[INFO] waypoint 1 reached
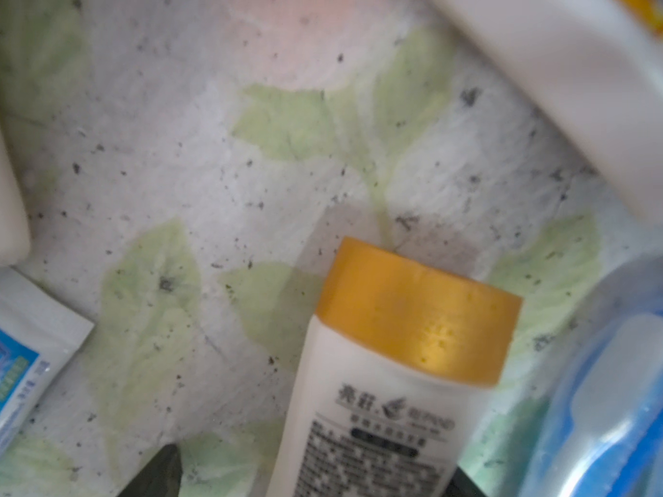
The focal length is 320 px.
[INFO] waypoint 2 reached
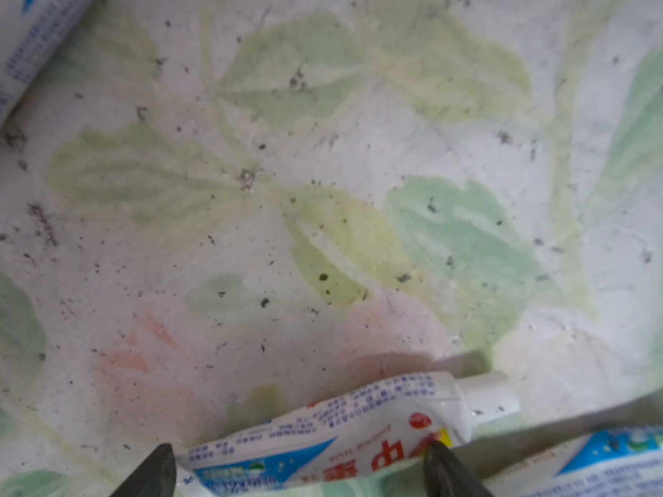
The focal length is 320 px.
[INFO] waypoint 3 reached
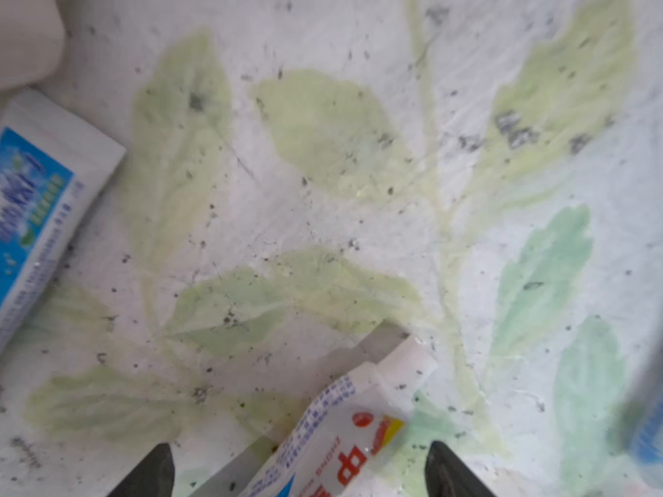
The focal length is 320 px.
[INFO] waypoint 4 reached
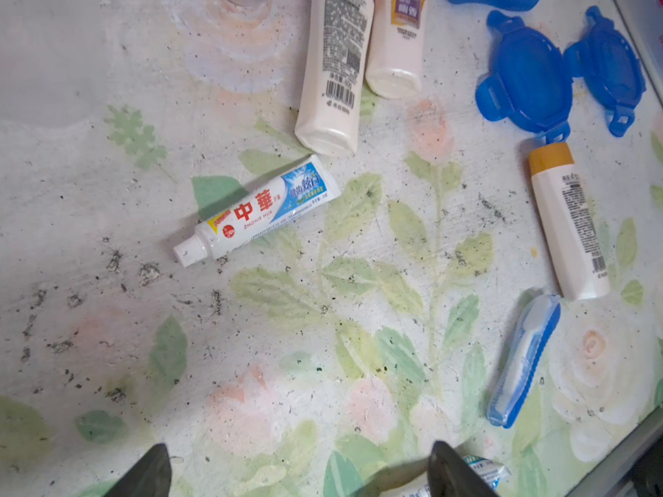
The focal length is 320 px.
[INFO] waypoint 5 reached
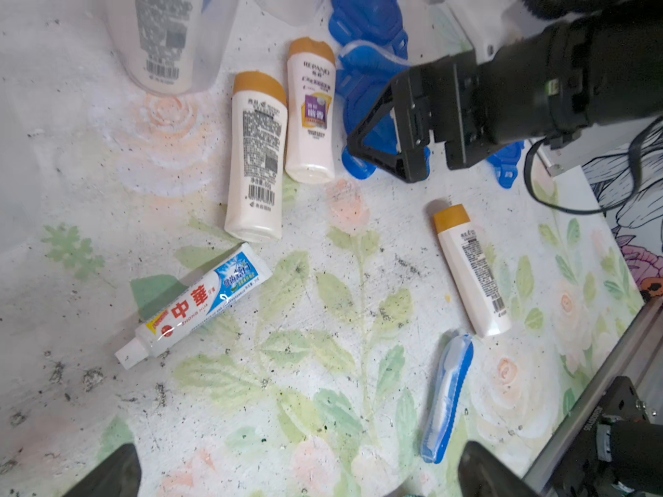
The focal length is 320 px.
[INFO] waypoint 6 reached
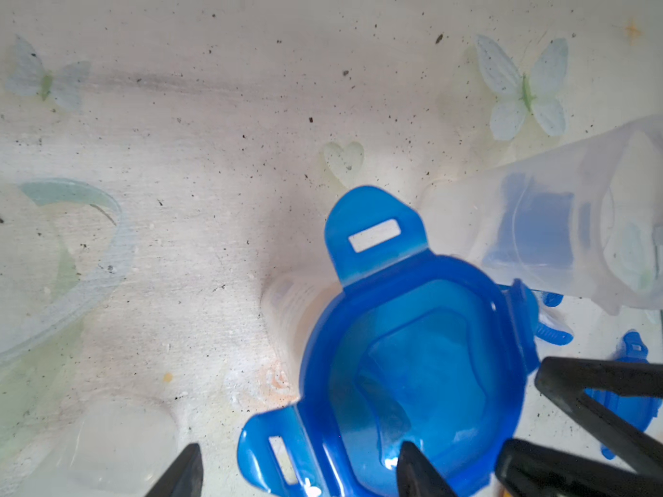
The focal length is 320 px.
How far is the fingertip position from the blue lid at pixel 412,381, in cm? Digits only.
4.4

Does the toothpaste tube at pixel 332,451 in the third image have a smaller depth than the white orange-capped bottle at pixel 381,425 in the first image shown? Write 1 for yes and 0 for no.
0

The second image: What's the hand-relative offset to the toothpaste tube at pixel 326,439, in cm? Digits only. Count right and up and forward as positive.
(+0.7, +0.8, +0.1)

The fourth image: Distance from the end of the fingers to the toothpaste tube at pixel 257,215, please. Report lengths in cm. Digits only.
11.4

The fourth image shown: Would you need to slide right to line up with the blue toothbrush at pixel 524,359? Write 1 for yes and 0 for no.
1

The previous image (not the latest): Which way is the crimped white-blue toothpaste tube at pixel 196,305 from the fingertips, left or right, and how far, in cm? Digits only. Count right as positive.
-6.3

